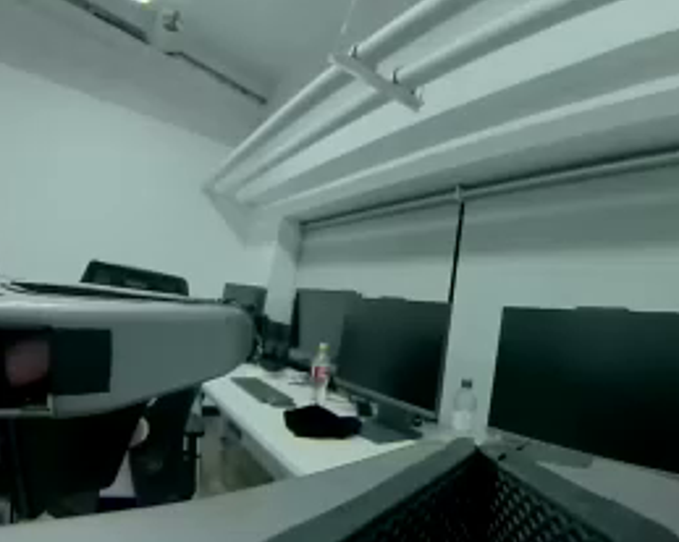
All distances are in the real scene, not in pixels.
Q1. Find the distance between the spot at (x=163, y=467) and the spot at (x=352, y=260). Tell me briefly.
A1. Around 1.59 meters.

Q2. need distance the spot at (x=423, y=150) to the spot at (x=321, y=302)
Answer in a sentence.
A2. I'd say 0.88 meters.

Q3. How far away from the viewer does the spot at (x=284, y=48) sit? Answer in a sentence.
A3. Its depth is about 3.27 meters.

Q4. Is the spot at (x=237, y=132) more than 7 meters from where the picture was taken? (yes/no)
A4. No

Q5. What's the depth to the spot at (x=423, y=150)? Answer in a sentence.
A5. That's 1.86 meters.

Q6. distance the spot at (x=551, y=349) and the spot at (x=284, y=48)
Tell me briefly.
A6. Around 3.39 meters.

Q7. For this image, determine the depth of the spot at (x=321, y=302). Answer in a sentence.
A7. The depth is 1.93 meters.

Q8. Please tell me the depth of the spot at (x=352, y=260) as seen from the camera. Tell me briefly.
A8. Roughly 2.55 meters.

